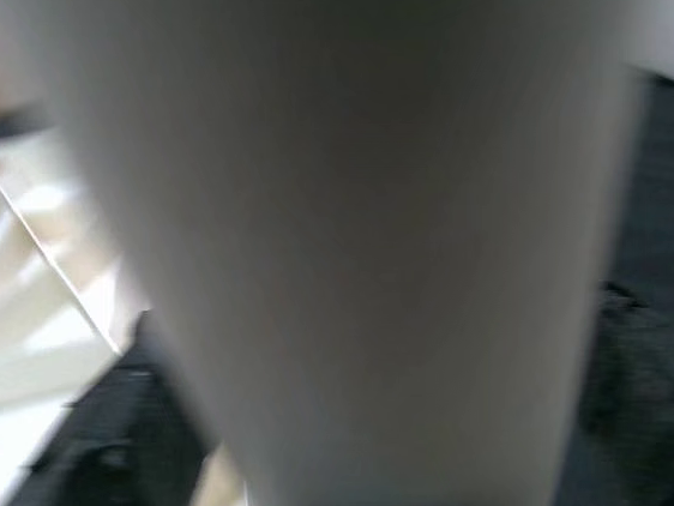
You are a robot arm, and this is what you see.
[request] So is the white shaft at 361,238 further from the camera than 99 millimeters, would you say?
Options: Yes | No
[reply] No
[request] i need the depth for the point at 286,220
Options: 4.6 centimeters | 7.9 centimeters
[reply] 4.6 centimeters
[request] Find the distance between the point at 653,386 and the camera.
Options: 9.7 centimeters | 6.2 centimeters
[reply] 6.2 centimeters
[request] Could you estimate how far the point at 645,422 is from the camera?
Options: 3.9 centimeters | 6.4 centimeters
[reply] 6.4 centimeters
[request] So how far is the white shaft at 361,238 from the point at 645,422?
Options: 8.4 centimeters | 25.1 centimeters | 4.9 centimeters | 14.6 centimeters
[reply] 4.9 centimeters
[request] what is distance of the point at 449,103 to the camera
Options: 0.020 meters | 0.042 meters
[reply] 0.042 meters
